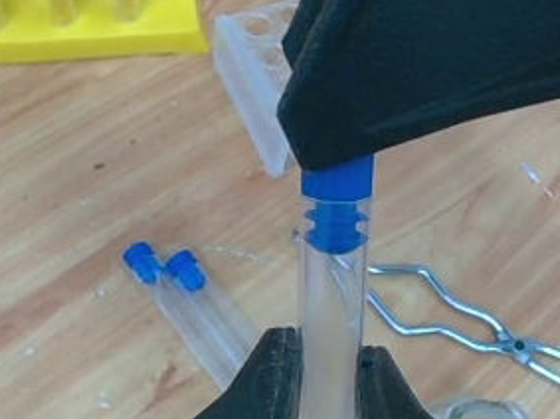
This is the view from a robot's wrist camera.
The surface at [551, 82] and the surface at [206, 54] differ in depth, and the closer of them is the surface at [551, 82].
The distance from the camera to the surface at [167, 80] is 40.4 cm.
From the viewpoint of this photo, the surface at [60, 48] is 39.7 cm away.
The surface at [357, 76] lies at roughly 11.7 cm from the camera.
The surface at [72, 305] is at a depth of 34.8 cm.
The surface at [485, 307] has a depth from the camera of 36.6 cm.
